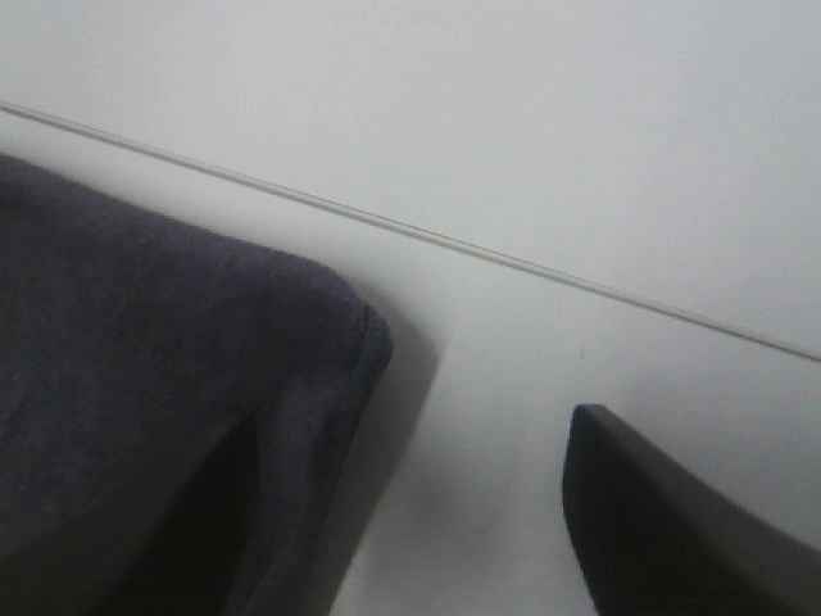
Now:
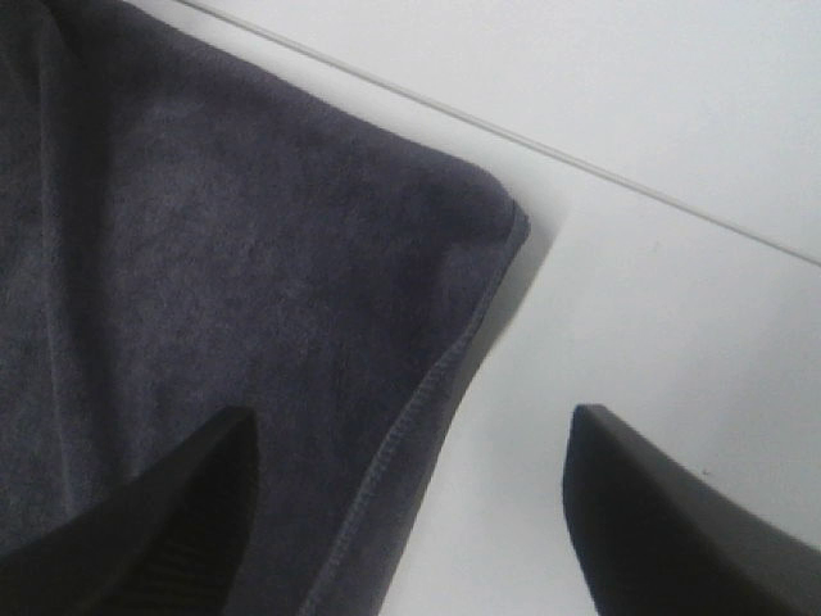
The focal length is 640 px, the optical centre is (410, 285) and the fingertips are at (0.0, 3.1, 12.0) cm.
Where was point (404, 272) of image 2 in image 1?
[226, 430]
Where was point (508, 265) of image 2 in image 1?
[363, 406]
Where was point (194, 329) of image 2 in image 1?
out of view
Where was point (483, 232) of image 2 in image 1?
[328, 358]
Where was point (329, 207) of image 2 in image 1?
[112, 343]
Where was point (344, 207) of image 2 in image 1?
[133, 341]
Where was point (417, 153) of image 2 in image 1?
[232, 254]
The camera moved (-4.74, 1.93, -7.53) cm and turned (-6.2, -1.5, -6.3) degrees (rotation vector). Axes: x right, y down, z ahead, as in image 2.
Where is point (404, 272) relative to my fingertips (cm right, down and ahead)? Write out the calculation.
In image 1: (226, 430)
Lens distortion: small
Corrected for the turn = (226, 430) rotated by (6.2, 1.5, 6.3) degrees = (236, 339)
Disparity in x = 236 - 404 = -168 px
Pixels from centre = 236 - 410 = -174 px
Depth = (focal length * move right - pixels from centre * move ahead) / disparity = (640 * (-4.74) - (-174) * (-7.53)) / (-168) = (-3033.6 - 1310.22) / (-168) = -4343.82 / (-168) = 25.9 cm
Right of the camera = (x - centre x) * depth / focal length = (404 - 410) * 25.9 / 640 = -0.2 cm
Down from the camera = (y - centre y) * depth / focal length = (272 - 285) * 25.9 / 640 = -0.5 cm
Offset = (right, down, depth) - fingertips = (-0.2, -0.5, 25.9) - (0.0, 3.1, 12.0) = (-0.2, -3.6, 13.9) cm
Would closing now pinch that exact spot? no
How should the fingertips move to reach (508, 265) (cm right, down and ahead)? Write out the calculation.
In image 1: (363, 406)
Lens distortion: small
Corrected for the turn = (363, 406) rotated by (6.2, 1.5, 6.3) degrees = (371, 331)
Disparity in x = 371 - 508 = -137 px
Pixels from centre = 371 - 410 = -39 px
Depth = (focal length * move right - pixels from centre * move ahead) / disparity = (640 * (-4.74) - (-39) * (-7.53)) / (-137) = (-3033.6 - 293.67) / (-137) = -3327.27 / (-137) = 24.3 cm
Right of the camera = (x - centre x) * depth / focal length = (508 - 410) * 24.3 / 640 = 3.7 cm
Down from the camera = (y - centre y) * depth / focal length = (265 - 285) * 24.3 / 640 = -0.8 cm
Offset = (right, down, depth) - fingertips = (3.7, -0.8, 24.3) - (0.0, 3.1, 12.0) = (3.7, -3.9, 12.3) cm
Would closing now pinch that exact spot? no
